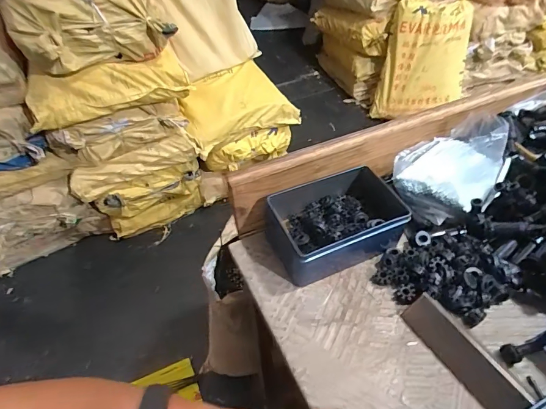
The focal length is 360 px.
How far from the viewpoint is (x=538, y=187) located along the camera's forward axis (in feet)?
1.49

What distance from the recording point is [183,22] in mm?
1314

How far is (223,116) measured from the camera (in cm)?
134.5

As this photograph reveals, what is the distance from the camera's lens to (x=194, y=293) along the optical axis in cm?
137.5

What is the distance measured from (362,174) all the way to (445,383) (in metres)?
0.25

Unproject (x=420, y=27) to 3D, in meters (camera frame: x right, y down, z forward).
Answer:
(0.734, -0.882, 1.805)

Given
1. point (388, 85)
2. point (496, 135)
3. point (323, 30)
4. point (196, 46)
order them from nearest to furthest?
point (496, 135), point (196, 46), point (388, 85), point (323, 30)

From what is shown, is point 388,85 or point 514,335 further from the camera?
point 388,85

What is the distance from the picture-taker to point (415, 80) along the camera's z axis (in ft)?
6.40

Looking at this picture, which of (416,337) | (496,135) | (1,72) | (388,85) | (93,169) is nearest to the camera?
(416,337)

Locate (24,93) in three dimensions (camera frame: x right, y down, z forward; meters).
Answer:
(-0.695, -0.312, 1.016)

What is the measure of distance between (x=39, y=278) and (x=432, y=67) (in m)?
2.07

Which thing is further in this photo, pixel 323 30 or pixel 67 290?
pixel 323 30

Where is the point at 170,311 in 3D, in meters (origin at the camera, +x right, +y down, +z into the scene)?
(-0.386, 0.399, 1.359)

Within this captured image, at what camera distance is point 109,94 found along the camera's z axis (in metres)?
1.07

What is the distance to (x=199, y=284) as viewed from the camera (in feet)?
4.52

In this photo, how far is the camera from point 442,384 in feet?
1.13

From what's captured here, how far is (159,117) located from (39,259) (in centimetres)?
73.5

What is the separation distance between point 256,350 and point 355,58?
74.33 inches

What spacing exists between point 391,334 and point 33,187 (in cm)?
125.8

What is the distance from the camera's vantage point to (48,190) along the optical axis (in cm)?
124.4

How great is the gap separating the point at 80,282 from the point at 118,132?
602mm

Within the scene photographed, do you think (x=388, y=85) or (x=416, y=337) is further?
(x=388, y=85)
